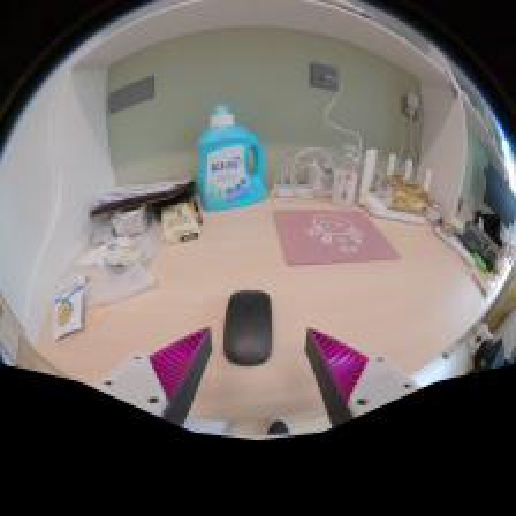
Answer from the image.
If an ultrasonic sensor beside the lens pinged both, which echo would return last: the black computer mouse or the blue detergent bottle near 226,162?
The blue detergent bottle.
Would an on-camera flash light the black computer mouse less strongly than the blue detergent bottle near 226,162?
No.
